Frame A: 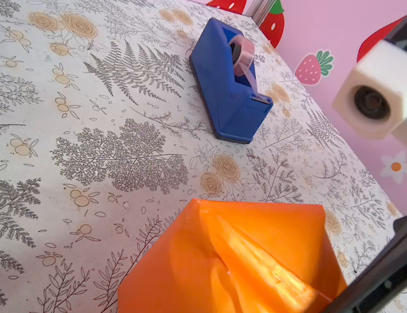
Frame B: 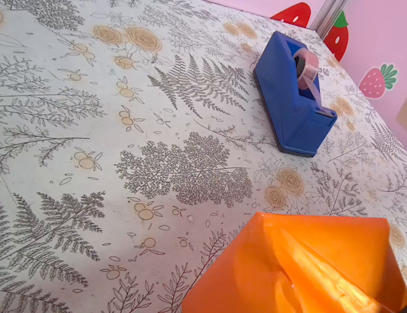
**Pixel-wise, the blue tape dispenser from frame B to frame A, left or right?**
left

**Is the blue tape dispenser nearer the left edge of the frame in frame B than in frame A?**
no

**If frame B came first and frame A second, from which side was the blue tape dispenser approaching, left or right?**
right

